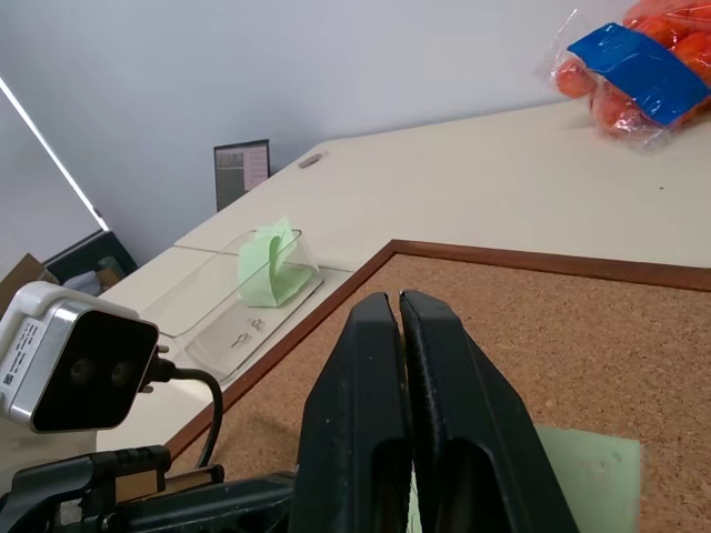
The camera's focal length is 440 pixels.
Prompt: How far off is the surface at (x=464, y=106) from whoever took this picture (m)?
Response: Depth: 0.660m.

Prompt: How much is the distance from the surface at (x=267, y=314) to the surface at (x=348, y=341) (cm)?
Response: 33.9cm or so.

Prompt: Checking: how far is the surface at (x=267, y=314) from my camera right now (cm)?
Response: Maybe 40.4cm.

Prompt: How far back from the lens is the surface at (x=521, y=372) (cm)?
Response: It's roughly 22.3cm from the lens.

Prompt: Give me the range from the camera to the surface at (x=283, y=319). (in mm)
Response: Depth: 385mm.

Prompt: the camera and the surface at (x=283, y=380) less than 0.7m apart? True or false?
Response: True.

